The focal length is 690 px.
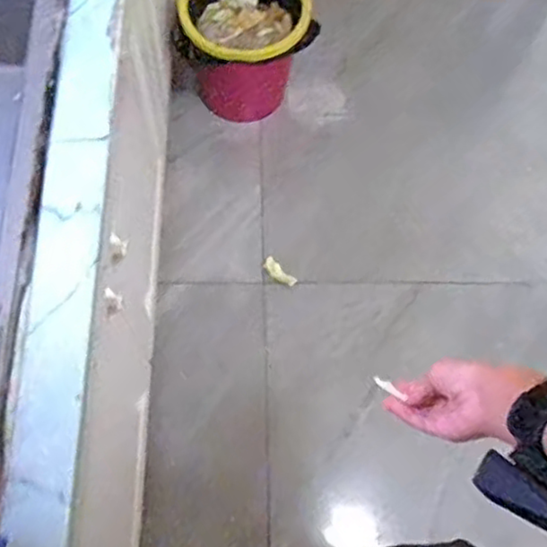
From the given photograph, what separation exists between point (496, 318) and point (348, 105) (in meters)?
0.583

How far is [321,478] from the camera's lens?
1336 millimetres

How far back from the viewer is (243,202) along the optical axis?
4.946 feet

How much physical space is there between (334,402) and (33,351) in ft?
2.906

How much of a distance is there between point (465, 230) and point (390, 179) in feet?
0.670

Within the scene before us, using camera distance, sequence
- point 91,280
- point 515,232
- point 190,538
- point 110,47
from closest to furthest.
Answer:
point 91,280 < point 110,47 < point 190,538 < point 515,232

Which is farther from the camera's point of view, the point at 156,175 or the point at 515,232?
the point at 515,232

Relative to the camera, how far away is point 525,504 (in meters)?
0.513

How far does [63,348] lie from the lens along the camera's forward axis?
1.880ft

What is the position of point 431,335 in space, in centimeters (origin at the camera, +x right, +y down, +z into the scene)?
(31.7, 12.4, 140.8)

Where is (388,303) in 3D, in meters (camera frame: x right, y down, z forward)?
(0.234, 0.060, 1.421)

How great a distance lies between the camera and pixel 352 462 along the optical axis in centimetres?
134.5

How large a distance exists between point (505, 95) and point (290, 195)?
549 mm

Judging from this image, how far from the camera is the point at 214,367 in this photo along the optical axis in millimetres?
1366

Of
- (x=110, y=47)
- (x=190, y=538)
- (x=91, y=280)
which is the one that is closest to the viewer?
(x=91, y=280)

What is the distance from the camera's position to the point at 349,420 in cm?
136.6

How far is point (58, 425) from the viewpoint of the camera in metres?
0.552

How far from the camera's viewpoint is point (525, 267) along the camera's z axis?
1519 millimetres

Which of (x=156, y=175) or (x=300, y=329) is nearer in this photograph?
(x=156, y=175)

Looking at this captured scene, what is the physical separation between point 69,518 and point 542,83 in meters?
1.472

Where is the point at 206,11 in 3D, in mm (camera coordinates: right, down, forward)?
(-133, -522, 1340)

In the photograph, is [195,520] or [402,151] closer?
[195,520]

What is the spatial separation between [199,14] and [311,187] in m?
0.477
